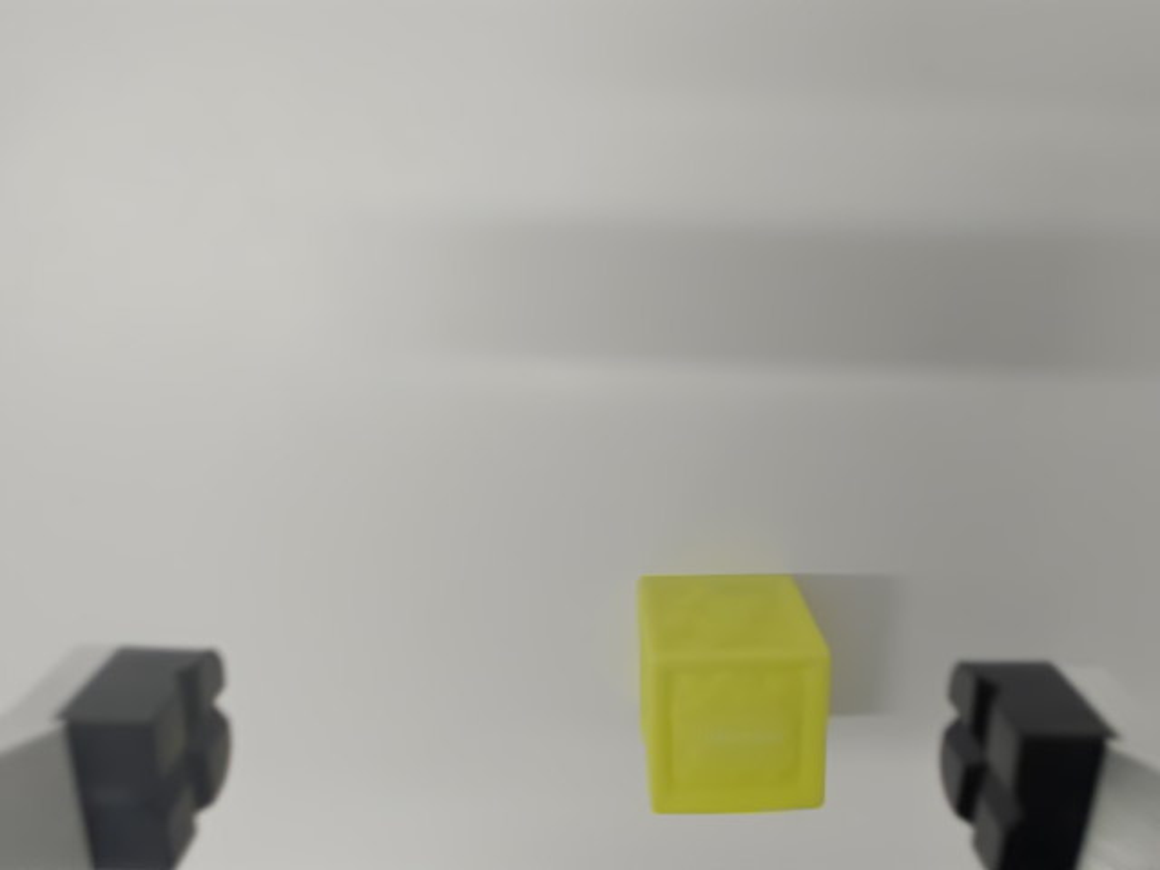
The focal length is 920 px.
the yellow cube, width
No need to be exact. ~0.06 m
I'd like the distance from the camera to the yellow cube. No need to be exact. ~0.27 m
